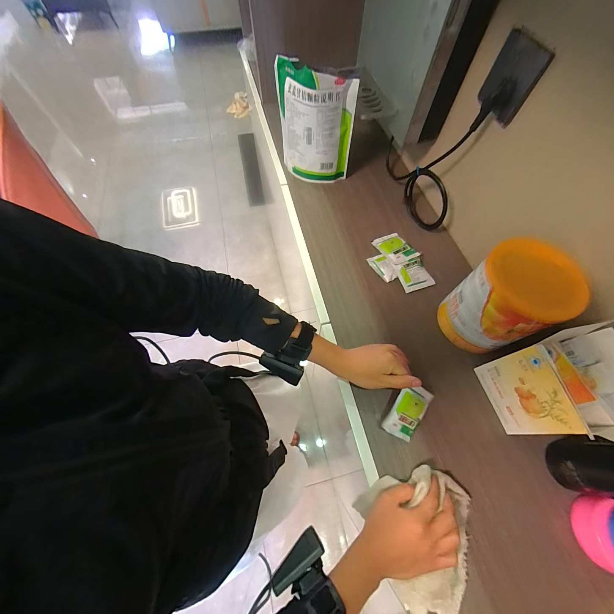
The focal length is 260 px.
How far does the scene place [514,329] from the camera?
1.207ft

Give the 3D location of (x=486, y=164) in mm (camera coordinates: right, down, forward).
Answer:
(360, -285, 515)

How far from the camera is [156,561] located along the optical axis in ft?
0.551

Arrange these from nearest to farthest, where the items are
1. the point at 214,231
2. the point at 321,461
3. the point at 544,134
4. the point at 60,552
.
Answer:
the point at 60,552 → the point at 544,134 → the point at 321,461 → the point at 214,231

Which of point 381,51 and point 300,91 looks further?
point 381,51

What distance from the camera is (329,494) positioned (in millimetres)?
1094

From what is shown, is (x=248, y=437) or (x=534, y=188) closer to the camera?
(x=248, y=437)

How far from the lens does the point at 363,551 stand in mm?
314

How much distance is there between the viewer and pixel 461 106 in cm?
47.9

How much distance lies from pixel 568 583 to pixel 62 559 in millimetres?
588

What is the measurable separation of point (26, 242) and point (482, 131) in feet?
2.087

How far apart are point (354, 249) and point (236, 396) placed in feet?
1.223

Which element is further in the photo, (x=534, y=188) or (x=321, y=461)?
(x=321, y=461)

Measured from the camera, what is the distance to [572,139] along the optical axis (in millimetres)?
451

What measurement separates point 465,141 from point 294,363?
513 mm

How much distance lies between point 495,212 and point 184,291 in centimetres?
67.8

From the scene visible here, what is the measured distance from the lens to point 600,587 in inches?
13.44

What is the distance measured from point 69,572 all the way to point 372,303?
1.531 ft

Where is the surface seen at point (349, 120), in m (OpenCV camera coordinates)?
(0.090, -0.393, 0.542)

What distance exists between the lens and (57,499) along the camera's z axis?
0.133 metres

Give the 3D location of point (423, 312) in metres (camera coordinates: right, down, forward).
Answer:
(0.224, 0.011, 0.497)

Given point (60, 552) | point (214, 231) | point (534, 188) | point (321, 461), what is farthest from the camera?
point (214, 231)

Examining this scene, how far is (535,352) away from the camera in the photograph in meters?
0.332
